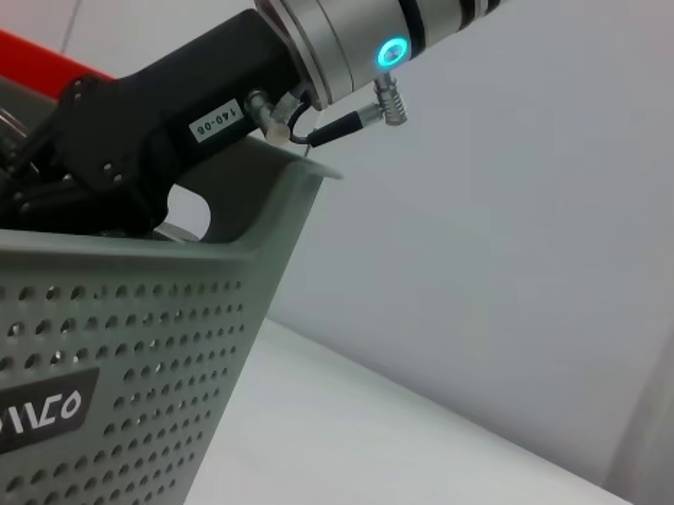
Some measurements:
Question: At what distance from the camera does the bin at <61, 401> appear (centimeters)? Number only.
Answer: 25.9

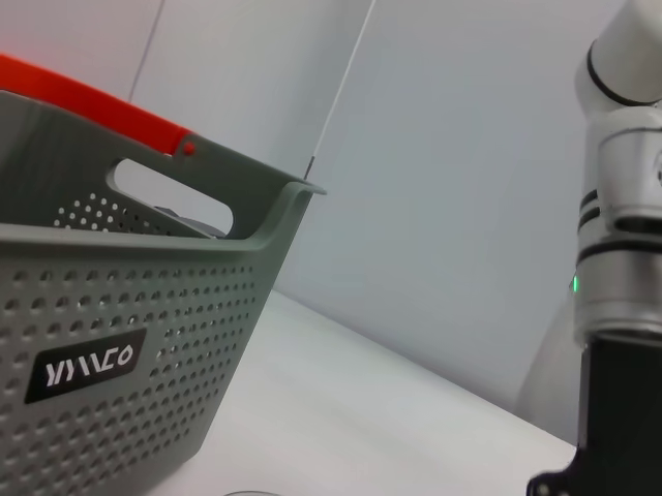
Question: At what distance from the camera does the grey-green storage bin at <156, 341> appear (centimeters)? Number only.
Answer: 28.7

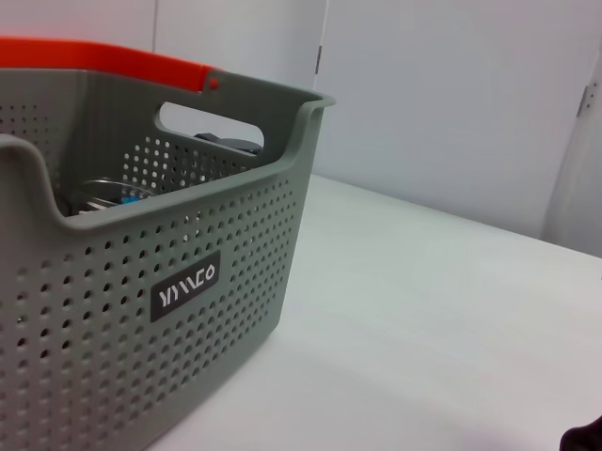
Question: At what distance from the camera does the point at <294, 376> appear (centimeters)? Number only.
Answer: 41.7

